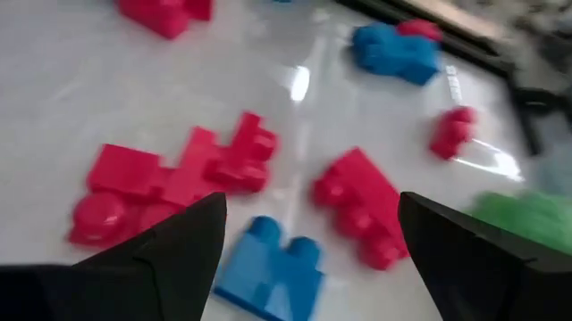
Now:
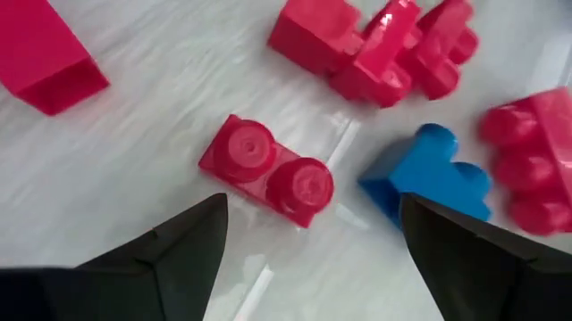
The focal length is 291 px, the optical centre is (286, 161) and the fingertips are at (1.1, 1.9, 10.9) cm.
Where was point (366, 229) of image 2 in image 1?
out of view
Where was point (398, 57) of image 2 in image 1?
[204, 174]
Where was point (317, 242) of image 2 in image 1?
out of view
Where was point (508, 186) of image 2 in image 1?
[354, 237]
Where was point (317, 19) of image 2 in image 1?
[119, 177]
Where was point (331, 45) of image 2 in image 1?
[136, 192]
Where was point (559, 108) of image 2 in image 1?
[357, 164]
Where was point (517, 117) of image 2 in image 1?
[328, 182]
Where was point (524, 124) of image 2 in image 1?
[335, 186]
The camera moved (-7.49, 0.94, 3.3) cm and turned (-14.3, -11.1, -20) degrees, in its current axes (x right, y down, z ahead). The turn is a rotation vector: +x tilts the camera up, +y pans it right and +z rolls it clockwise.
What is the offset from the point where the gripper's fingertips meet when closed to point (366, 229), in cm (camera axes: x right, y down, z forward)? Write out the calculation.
Match in image 1: out of view, so can't triangulate
Estimated depth ≈ 17.9 cm
Right of the camera = (x - centre x) * depth / focal length = (366 - 286) * 17.9 / 291 = 4.9 cm
Down from the camera = (y - centre y) * depth / focal length = (229 - 161) * 17.9 / 291 = 4.2 cm
Offset = (right, down, depth) - fingertips = (4.9, 4.2, 17.9) - (1.1, 1.9, 10.9) = (3.8, 2.3, 7.0) cm
Between the fingers? no
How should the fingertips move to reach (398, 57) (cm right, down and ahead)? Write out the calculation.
Match in image 1: (204, 174)
Lens distortion: small
With the camera's turn undone = (204, 174) rotated by (14.3, 11.1, 20) degrees = (273, 83)
Disparity in x = 273 - 398 = -125 px
Pixels from centre = 273 - 286 = -13 px
Depth = (focal length * move right - pixels from centre * move ahead) / disparity = (291 * (-7.49) - (-13) * 3.3) / (-125) = (-2179.59 - (-42.9)) / (-125) = -2136.69 / (-125) = 17.1 cm
Right of the camera = (x - centre x) * depth / focal length = (398 - 286) * 17.1 / 291 = 6.6 cm
Down from the camera = (y - centre y) * depth / focal length = (57 - 161) * 17.1 / 291 = -6.1 cm
Offset = (right, down, depth) - fingertips = (6.6, -6.1, 17.1) - (1.1, 1.9, 10.9) = (5.5, -8.0, 6.2) cm
Between the fingers? no
